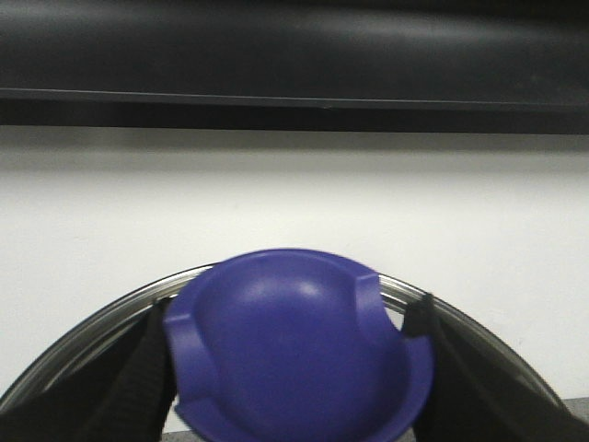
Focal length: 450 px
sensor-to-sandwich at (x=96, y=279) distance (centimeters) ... Not visible.
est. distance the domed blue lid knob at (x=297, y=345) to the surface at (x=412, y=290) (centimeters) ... 6.5
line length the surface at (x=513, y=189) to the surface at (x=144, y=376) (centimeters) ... 41.1
